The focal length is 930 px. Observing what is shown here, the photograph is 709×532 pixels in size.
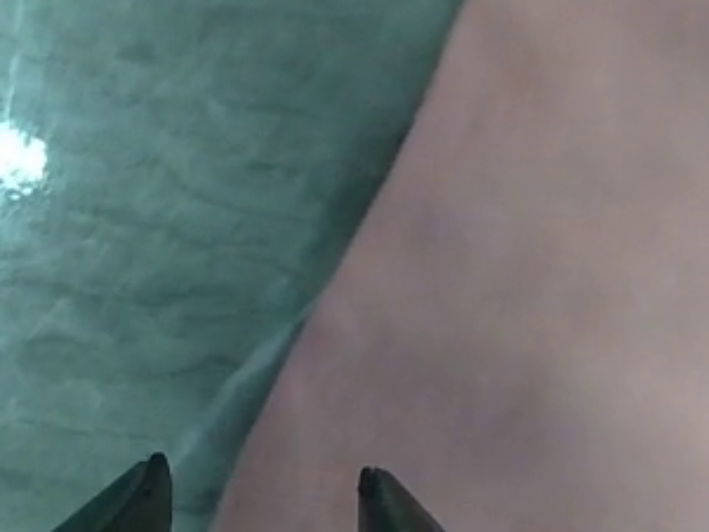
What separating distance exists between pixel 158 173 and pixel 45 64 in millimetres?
23

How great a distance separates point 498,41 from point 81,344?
0.085 metres

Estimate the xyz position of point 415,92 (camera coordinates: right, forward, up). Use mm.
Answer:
(10, 152, 27)

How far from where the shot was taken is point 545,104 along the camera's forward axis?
6.14 inches

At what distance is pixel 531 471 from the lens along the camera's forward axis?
0.182 metres

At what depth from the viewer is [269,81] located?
147 millimetres

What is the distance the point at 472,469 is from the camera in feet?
0.588

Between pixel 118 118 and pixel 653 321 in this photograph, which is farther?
pixel 653 321

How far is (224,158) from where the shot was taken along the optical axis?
0.150 m

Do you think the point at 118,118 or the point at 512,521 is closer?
the point at 118,118

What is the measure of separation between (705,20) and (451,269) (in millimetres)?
56

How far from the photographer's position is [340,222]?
0.157m

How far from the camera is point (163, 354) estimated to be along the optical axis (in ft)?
0.526

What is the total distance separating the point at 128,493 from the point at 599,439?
3.87 inches

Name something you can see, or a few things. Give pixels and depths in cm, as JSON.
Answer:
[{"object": "shirt", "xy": [679, 276], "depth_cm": 17.1}]

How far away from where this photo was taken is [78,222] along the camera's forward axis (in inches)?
5.89

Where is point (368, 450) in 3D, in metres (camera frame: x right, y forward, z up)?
(0.003, 0.174, -0.035)
